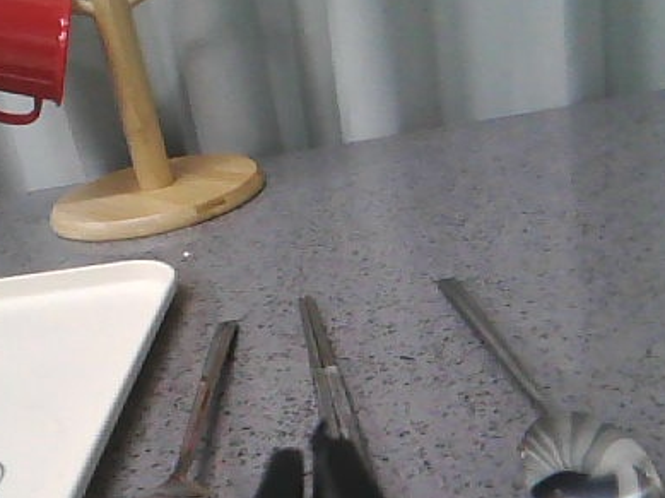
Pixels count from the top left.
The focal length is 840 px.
1. Check which of point (x=163, y=100) and point (x=647, y=249) is farther from the camera.
Point (x=163, y=100)
2. Is point (x=506, y=322) nearer to the camera than point (x=390, y=91), or the other way round?
Point (x=506, y=322)
3. Which one's further back, point (x=217, y=117) or point (x=130, y=480)?
Point (x=217, y=117)
4. Point (x=130, y=480) is how far from point (x=163, y=100) (inches)?
Approx. 16.7 in
5. What depth does the camera see point (x=508, y=175) at (inches)?
Approx. 20.7 in
6. Estimate how far point (x=217, y=117) lies from point (x=390, y=91) in the physical scene. (Unit: inches)
Approx. 5.3 in
